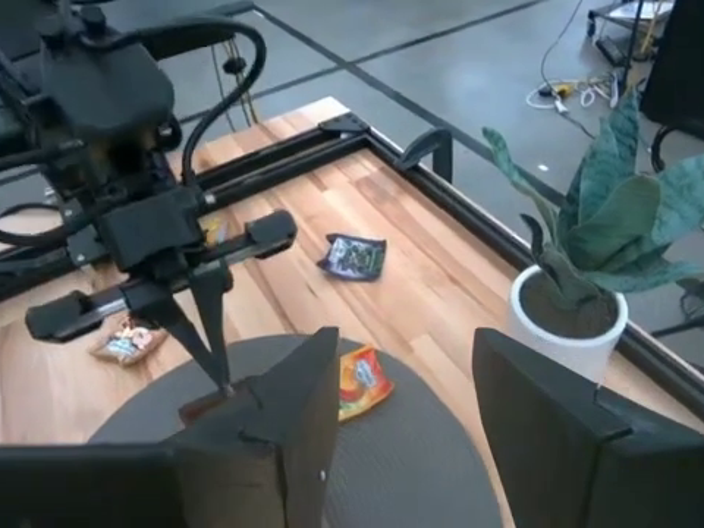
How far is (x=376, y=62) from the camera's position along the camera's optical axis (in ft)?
9.708

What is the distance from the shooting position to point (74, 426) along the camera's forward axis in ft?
1.471

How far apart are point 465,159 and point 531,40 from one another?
1.402 meters

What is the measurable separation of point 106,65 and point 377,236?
367mm

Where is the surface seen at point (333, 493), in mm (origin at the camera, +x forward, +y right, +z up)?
(378, -14, -184)

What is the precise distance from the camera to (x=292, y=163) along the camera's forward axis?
69.5 centimetres

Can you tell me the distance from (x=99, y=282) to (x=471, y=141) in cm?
197.3

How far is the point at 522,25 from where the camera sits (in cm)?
312.6

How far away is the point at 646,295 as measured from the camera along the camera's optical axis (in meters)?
1.440

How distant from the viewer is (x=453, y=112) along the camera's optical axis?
244.3 cm

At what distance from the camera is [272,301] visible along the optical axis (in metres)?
0.531

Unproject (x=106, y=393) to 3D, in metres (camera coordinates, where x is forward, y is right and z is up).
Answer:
(0.469, -0.240, -0.127)

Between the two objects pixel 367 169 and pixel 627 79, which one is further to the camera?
pixel 627 79

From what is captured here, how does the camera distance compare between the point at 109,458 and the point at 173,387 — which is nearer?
the point at 109,458

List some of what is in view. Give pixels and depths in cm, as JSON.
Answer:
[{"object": "potted green plant", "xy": [588, 233], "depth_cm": 32.6}]

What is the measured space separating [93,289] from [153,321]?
298 millimetres

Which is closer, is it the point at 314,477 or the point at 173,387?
the point at 314,477

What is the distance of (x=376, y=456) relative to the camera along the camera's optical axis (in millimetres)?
395
